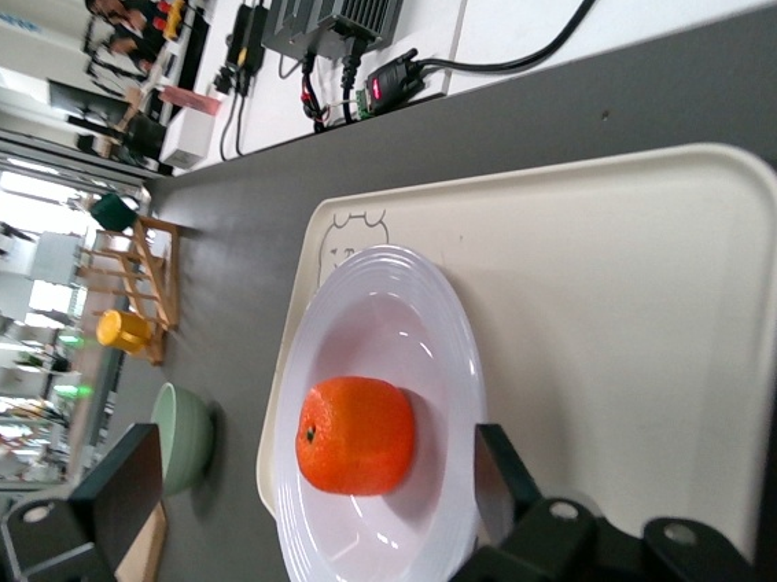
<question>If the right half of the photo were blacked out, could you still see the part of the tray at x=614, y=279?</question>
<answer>no</answer>
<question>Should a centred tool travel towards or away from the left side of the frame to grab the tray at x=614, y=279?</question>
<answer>away from</answer>
